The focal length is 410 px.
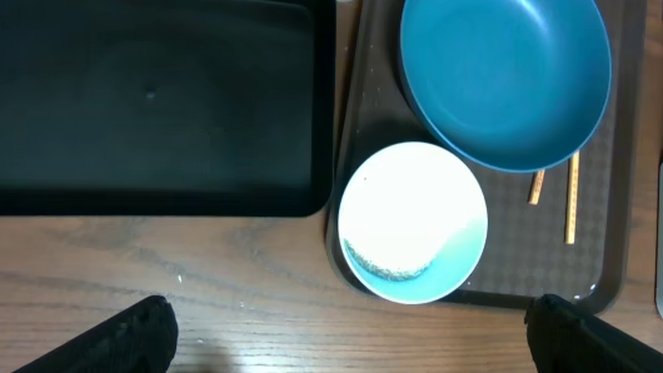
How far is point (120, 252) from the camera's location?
0.301m

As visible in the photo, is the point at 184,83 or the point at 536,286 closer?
the point at 184,83

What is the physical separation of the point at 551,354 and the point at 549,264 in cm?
33.4

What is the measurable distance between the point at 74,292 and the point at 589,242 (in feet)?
1.461

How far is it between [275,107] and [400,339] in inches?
8.64

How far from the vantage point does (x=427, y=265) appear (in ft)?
1.108

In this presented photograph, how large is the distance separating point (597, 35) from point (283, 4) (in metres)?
0.277

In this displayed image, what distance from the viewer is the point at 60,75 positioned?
296 millimetres

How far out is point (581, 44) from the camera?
0.353m

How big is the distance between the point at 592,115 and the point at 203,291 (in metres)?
0.353

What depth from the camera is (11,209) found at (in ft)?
0.938

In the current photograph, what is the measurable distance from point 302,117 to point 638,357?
0.291 m

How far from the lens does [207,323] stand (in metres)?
0.312

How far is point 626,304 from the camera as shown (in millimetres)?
398

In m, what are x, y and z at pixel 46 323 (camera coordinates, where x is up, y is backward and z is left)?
(-0.094, -0.290, 0.196)

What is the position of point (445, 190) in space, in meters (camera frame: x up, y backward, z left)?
(-0.003, -0.327, -0.093)

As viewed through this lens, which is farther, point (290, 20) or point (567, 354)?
point (290, 20)

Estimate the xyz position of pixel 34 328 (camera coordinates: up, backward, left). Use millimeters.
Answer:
(-97, -289, 203)

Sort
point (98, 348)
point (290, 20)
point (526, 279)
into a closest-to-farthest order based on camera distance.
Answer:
point (98, 348)
point (290, 20)
point (526, 279)

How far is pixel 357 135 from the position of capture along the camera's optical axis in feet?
1.114

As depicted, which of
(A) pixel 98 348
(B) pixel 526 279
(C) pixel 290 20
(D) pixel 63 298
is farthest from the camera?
(B) pixel 526 279

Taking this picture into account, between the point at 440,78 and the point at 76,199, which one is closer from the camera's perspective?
the point at 76,199

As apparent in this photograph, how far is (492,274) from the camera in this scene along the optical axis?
0.363 metres
